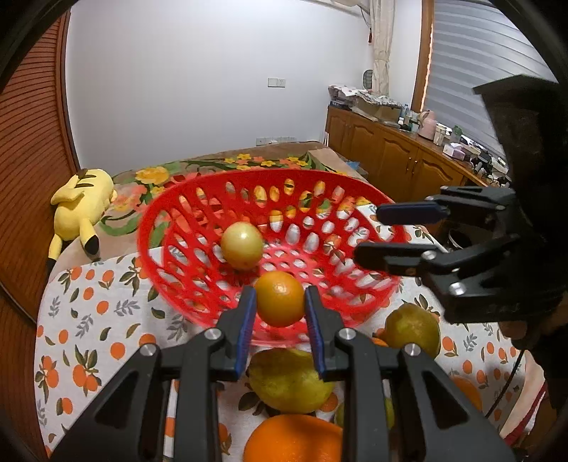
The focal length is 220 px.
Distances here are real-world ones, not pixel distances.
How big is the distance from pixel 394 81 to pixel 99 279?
2.429 meters

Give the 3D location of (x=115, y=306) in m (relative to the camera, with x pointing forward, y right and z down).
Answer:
(0.200, -0.205, 0.087)

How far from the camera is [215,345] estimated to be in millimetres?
72

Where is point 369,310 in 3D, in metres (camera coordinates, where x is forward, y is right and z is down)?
(0.140, 0.062, 0.053)

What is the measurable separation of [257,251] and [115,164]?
6.937 ft

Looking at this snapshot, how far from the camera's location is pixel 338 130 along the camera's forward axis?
1.963m

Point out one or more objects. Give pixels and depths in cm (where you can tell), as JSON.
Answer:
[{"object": "wooden cabinet", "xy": [391, 156], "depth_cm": 145.4}, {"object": "orange-print cloth", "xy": [85, 320]}, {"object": "large orange", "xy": [291, 441]}, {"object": "yellow plush toy", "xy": [80, 210]}, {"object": "yellow-green pear", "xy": [289, 380], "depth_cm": 12.7}]

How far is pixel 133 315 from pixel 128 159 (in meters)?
2.018

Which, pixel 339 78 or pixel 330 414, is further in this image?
pixel 339 78

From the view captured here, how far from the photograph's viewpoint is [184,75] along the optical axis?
1.315 m

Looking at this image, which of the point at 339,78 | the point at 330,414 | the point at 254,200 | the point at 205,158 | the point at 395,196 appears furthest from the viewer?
the point at 339,78

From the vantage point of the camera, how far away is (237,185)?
0.284 meters

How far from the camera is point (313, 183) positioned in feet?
0.943

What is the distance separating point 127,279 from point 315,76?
7.495 ft

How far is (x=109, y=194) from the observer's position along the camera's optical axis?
2.459ft

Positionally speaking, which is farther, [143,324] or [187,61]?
[187,61]

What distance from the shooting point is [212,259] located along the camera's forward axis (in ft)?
0.817

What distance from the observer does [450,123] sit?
3.993ft
